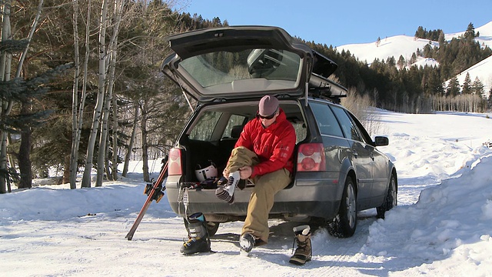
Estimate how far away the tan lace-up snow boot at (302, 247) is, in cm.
377.3
